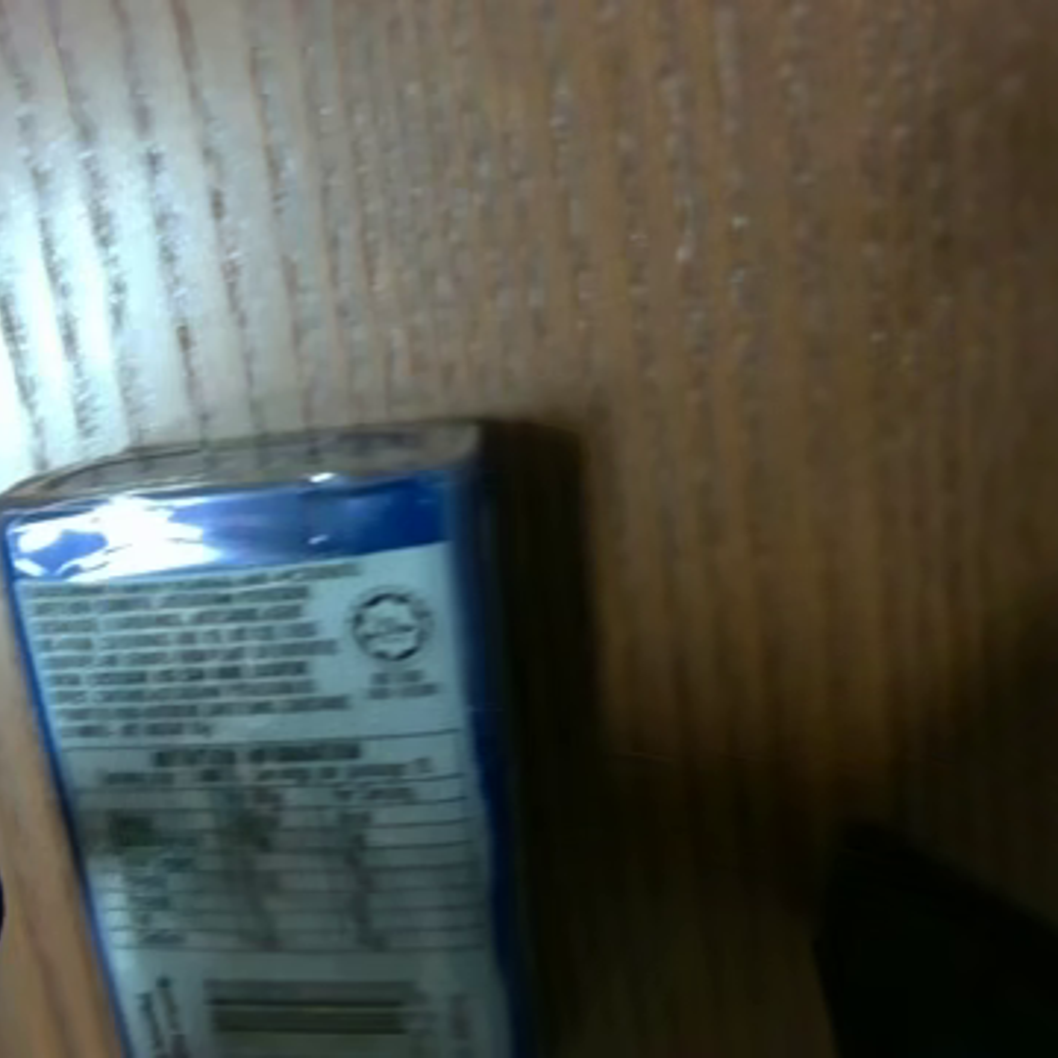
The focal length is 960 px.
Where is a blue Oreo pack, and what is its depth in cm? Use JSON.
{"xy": [245, 577], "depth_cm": 7.6}
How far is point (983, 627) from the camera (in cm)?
8.7
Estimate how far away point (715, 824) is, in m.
0.096
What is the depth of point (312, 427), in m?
0.092
